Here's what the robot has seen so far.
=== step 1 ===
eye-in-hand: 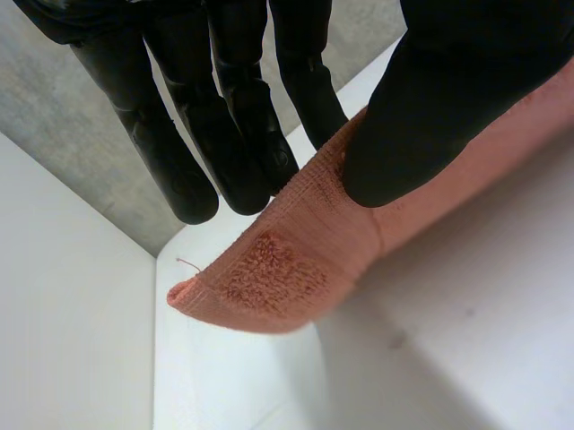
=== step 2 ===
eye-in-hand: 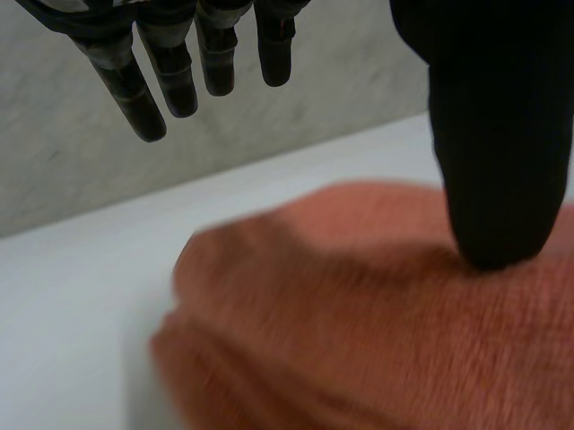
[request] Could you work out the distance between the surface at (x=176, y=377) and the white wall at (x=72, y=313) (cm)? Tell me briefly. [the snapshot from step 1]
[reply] Close to 15.2 cm.
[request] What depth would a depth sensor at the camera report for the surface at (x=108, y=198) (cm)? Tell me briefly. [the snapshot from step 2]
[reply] Depth: 57.7 cm.
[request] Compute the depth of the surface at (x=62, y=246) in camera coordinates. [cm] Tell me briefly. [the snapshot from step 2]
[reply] Depth: 46.0 cm.
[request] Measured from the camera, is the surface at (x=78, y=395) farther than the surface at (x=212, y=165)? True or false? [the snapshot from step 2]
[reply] False
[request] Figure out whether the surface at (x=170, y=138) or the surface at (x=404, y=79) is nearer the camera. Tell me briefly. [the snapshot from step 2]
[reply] The surface at (x=170, y=138) is closest.
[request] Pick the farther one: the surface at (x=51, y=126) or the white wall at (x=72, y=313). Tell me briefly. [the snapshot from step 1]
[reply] The surface at (x=51, y=126), I'd say.
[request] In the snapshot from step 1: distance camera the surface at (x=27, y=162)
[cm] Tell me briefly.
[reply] The surface at (x=27, y=162) sits about 61.0 cm away.
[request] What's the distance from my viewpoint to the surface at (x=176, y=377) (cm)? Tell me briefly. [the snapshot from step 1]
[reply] About 41.0 cm.
